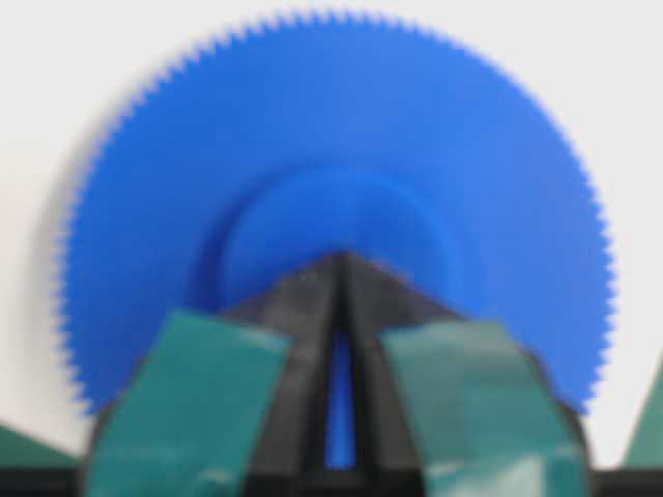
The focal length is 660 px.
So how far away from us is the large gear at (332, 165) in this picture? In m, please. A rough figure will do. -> 0.15
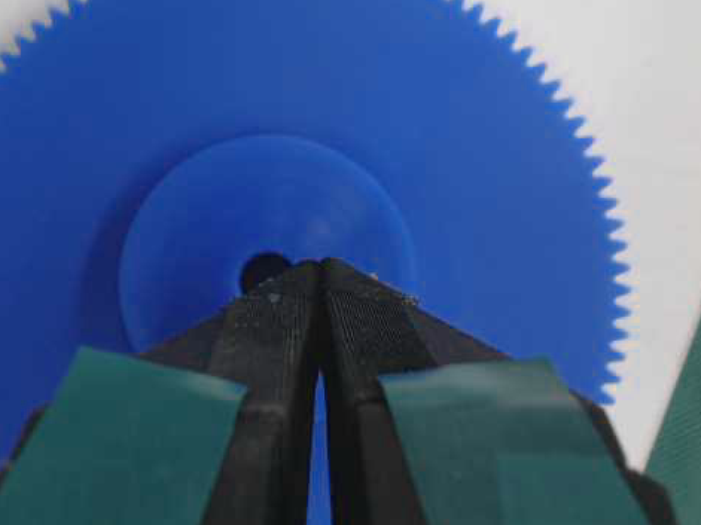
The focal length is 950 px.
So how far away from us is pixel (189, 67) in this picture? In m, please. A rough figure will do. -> 0.19
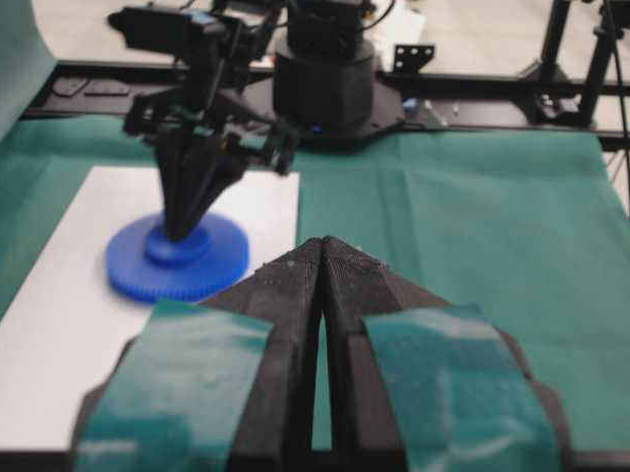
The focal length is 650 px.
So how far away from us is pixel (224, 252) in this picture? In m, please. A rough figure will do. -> 0.53
